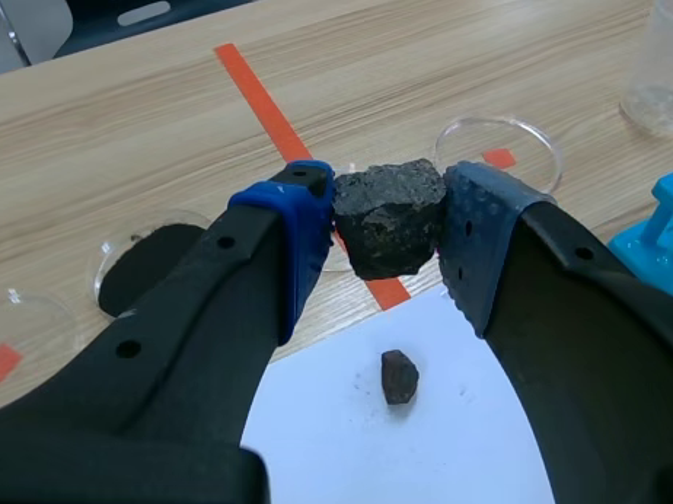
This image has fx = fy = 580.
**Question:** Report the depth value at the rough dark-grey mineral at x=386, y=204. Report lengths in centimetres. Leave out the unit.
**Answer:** 12.8

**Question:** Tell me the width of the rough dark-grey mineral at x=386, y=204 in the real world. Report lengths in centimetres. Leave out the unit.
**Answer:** 2.4

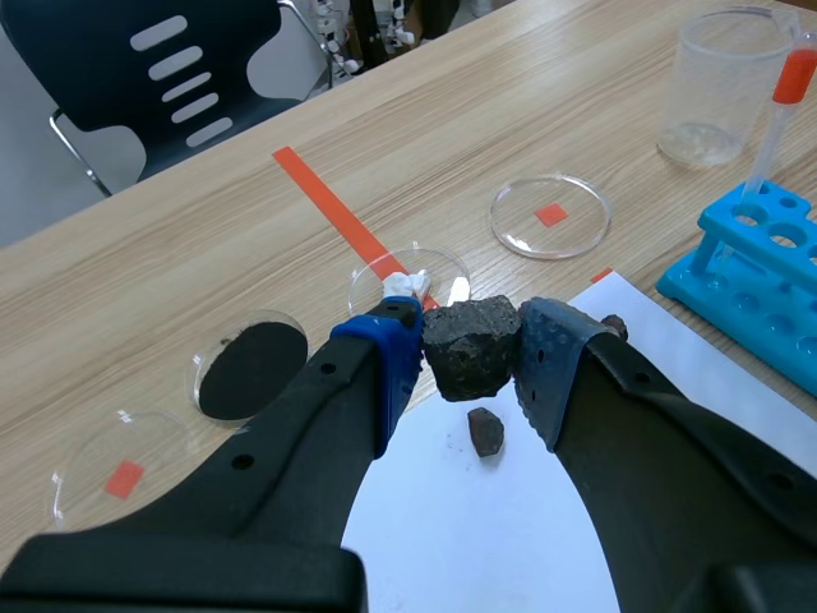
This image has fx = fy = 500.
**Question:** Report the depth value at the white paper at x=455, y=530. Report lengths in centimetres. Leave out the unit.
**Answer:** 27.2

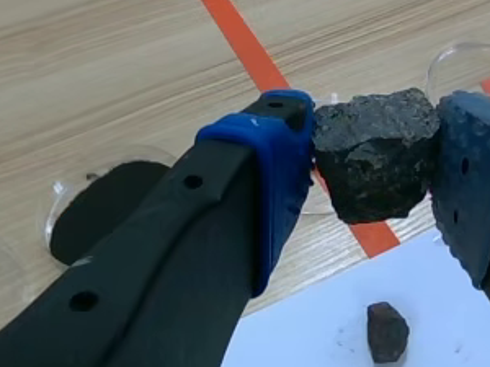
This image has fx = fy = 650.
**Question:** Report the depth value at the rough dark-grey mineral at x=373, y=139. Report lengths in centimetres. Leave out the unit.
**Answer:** 12.9

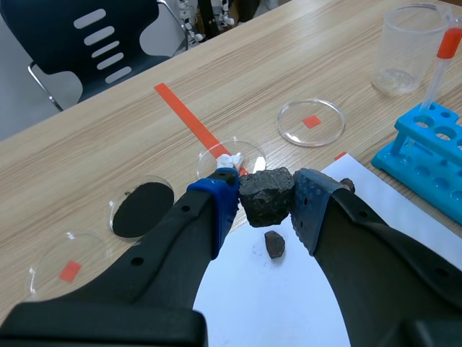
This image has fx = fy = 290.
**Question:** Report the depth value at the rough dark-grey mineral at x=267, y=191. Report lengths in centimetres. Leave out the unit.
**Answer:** 12.8

